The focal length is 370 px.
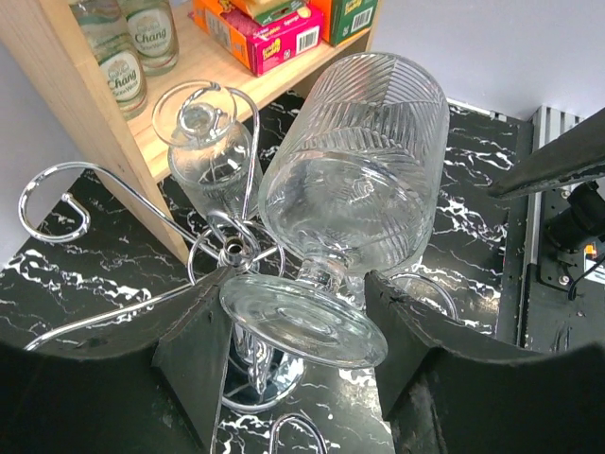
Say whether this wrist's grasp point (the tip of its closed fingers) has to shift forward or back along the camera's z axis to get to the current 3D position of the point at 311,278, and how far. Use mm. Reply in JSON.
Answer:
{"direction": "back", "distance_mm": 26}

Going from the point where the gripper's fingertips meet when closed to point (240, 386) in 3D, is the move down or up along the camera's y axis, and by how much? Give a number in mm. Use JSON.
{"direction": "down", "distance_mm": 182}

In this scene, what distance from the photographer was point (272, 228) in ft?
0.46

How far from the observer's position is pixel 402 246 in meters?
0.13

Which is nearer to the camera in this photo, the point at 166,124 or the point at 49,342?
the point at 166,124

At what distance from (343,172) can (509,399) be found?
80mm

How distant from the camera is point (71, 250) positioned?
1.798 ft

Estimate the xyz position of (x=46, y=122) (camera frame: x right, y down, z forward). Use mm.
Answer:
(-355, -149, 504)

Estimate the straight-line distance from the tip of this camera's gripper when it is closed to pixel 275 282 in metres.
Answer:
0.04

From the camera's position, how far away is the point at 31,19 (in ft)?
0.76

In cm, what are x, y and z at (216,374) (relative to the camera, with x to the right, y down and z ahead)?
(-2.7, 4.5, 11.6)

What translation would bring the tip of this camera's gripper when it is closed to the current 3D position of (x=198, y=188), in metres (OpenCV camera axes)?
(-0.077, -0.051, 0.129)

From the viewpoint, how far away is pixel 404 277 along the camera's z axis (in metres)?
0.56

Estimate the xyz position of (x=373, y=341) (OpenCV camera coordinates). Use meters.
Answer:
(0.020, 0.031, 0.104)

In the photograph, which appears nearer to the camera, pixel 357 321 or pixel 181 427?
pixel 181 427

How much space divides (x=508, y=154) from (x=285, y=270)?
0.49 metres

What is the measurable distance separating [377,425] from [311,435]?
8.7 cm

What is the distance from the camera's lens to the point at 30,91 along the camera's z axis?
0.47 metres

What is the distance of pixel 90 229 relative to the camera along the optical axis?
56.6 cm

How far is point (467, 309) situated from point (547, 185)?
0.46 metres

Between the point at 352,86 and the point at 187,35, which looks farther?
the point at 187,35

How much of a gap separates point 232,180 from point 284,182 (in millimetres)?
160

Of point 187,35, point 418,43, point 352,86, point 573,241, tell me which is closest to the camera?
point 352,86

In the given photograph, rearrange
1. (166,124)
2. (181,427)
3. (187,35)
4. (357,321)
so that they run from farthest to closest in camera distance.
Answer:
(187,35) → (166,124) → (357,321) → (181,427)

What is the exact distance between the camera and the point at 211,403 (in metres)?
0.11

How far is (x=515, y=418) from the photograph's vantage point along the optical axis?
0.168 ft

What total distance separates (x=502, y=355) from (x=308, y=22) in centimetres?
45.8
